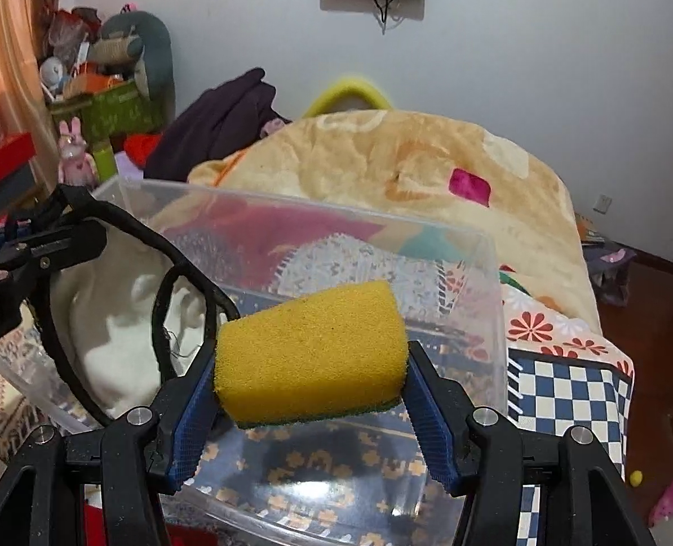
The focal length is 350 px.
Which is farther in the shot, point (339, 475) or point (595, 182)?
point (595, 182)

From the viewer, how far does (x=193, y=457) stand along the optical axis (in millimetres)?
73

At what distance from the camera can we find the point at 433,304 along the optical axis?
0.213 metres

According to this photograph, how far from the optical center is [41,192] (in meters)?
0.812

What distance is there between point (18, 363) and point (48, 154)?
1648mm

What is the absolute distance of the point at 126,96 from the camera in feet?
3.960

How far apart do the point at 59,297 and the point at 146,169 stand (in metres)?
0.746

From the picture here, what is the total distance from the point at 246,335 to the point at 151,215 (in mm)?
166

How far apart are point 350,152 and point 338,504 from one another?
0.635m

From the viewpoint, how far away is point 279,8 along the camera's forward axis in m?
1.133

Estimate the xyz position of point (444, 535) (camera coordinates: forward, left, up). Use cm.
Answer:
(12.7, -5.5, -12.7)

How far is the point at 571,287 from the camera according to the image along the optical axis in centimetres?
45.9

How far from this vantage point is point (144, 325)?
0.506 feet

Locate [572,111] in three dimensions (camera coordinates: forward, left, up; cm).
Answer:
(111.5, -102.6, 66.9)

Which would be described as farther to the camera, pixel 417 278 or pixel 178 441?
pixel 417 278

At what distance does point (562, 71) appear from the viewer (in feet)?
3.349

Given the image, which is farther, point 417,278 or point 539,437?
point 417,278
